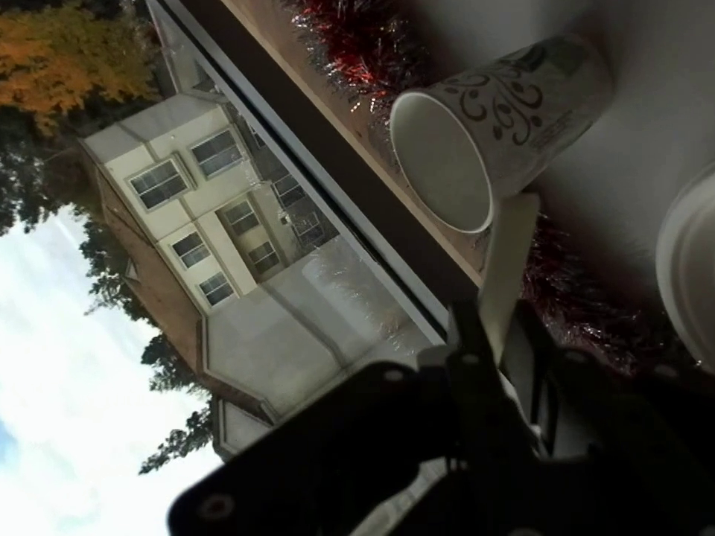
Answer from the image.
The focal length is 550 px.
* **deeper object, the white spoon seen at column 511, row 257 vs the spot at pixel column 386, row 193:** the spot at pixel column 386, row 193
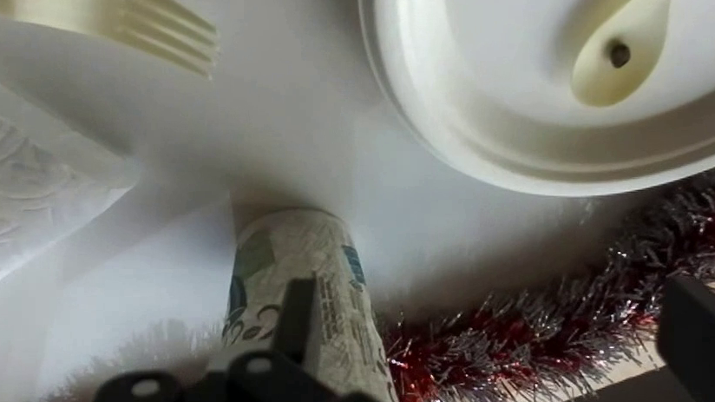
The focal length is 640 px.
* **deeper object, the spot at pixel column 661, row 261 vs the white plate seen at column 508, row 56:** the spot at pixel column 661, row 261
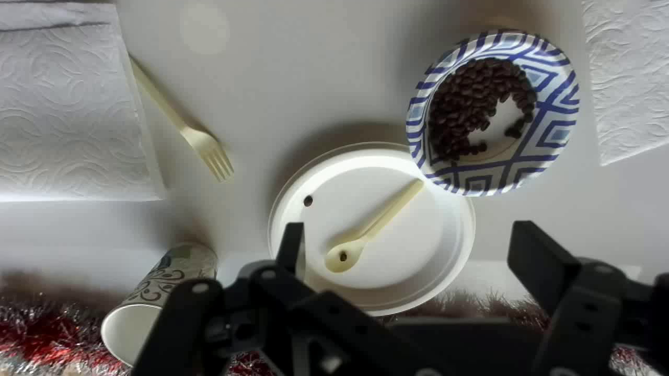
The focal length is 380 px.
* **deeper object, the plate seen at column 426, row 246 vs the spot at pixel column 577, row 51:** the plate seen at column 426, row 246
